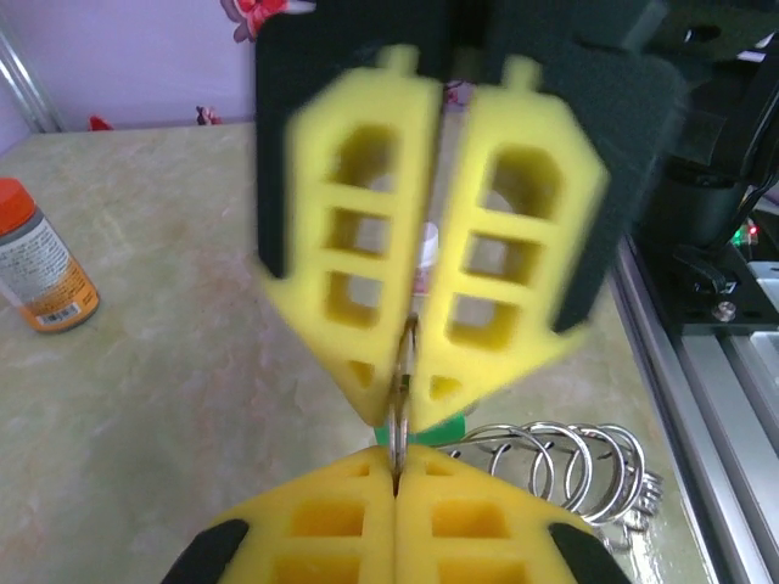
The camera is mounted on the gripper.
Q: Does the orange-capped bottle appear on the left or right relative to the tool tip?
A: Left
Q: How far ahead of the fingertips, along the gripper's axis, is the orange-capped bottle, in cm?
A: 22.7 centimetres
